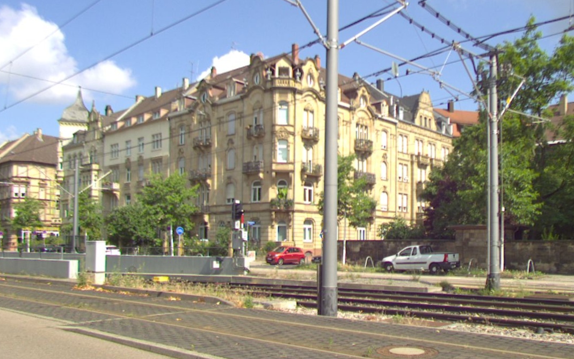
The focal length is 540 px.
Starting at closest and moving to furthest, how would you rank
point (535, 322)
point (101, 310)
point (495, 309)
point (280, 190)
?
point (535, 322) → point (101, 310) → point (495, 309) → point (280, 190)

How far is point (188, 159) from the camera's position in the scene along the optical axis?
62119 millimetres

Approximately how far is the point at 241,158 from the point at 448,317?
4590 cm

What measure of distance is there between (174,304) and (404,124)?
2274 inches

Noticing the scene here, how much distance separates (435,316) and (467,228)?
69.6 feet

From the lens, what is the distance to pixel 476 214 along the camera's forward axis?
105ft

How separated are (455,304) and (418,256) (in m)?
14.8

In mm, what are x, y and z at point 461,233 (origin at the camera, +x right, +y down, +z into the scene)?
(10381, 3101, 30937)

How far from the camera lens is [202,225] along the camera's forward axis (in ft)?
197

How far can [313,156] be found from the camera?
5448 cm

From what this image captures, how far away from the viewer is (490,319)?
987 centimetres

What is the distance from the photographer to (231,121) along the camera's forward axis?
57546 mm

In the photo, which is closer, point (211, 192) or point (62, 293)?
point (62, 293)

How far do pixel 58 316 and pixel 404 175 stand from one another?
5915 cm

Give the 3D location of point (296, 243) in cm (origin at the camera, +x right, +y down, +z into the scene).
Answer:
(99, 604, 5156)

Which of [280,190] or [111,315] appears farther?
[280,190]

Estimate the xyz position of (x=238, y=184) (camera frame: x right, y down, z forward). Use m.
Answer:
(-4.92, 0.48, 55.47)

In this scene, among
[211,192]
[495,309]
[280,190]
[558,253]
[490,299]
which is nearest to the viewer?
[495,309]

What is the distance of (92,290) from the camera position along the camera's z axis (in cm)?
1644

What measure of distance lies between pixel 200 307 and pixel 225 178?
45.6 m

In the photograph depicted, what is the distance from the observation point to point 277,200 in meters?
51.9

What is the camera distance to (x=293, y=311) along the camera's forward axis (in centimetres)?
1237
